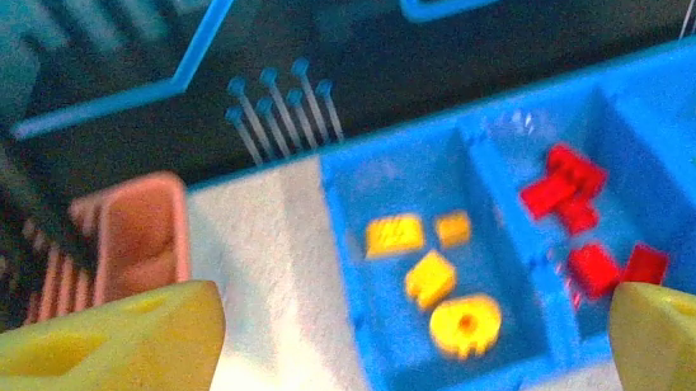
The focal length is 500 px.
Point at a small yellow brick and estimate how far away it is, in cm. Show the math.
Position in the image: (452, 229)
Opposite edges: (438, 234), (471, 223)
Span in pixels = √((471 − 438)² + (234 − 223)²) = 35 px
Real span ≈ 3.5 cm
Depth = focal length × real span / span in pixels = 500 × 3.5 / 35 = 50.0 cm
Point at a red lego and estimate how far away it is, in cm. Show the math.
Position in the image: (577, 213)
Opposite edges: (568, 198), (586, 229)
Span in pixels = √((586 − 568)² + (229 − 198)²) = 36 px
Real span ≈ 3.6 cm
Depth = focal length × real span / span in pixels = 500 × 3.6 / 36 = 50.0 cm
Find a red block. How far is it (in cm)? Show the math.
Position in the image: (593, 267)
Opposite edges: (576, 280), (612, 258)
Span in pixels = √((612 − 576)² + (280 − 258)²) = 42 px
Real span ≈ 3.9 cm
Depth = focal length × real span / span in pixels = 500 × 3.9 / 42 = 46.4 cm
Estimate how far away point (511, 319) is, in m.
0.46
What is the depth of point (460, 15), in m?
0.57
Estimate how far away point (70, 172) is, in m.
0.58
